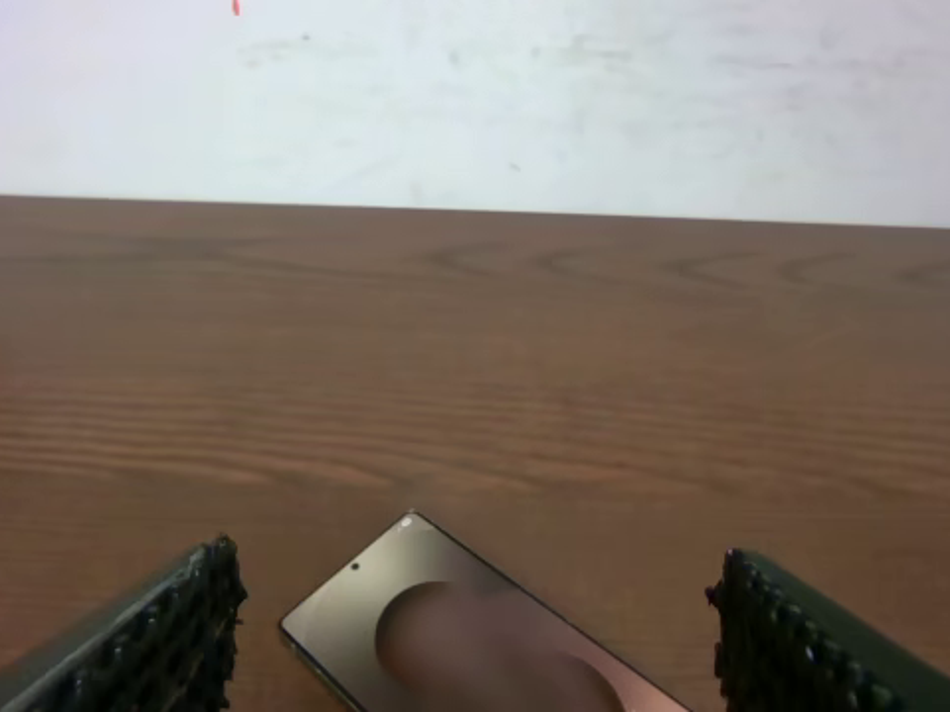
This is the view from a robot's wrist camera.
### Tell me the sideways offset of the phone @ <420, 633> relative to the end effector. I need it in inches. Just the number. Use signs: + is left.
1.1

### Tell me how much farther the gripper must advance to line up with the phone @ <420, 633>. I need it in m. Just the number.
0.105

